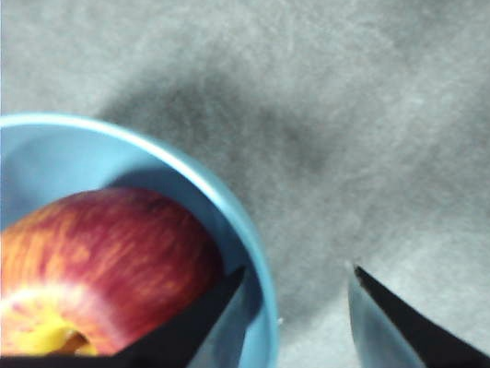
Input: Where does the blue bowl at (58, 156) sit relative to the end effector, in its frame, along all three axes?
1: right: 8 centimeters, then up: 3 centimeters, then forward: 2 centimeters
2: left: 8 centimeters, then up: 3 centimeters, then forward: 2 centimeters
3: left: 8 centimeters, then down: 3 centimeters, then forward: 2 centimeters
4: right: 8 centimeters, then down: 3 centimeters, then forward: 2 centimeters
Output: 2
Input: From the camera, how far is the apple?
1: 4 centimeters
2: 11 centimeters
3: 6 centimeters
Output: 2
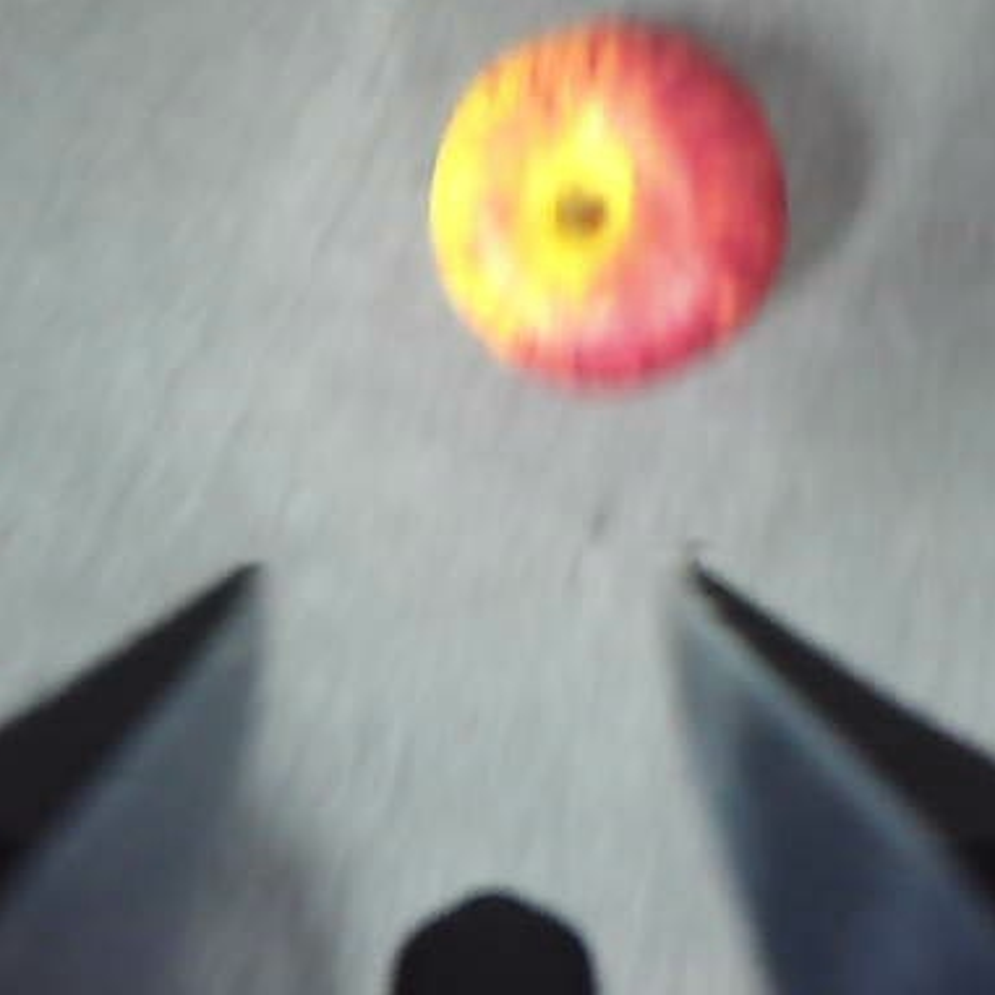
Input: Where does the apple sit relative to the end effector, in its frame, along all three axes?
1: right: 3 centimeters, then down: 2 centimeters, then forward: 11 centimeters
2: left: 3 centimeters, then down: 2 centimeters, then forward: 11 centimeters
3: left: 3 centimeters, then up: 2 centimeters, then forward: 11 centimeters
4: right: 3 centimeters, then up: 2 centimeters, then forward: 11 centimeters
Output: 4
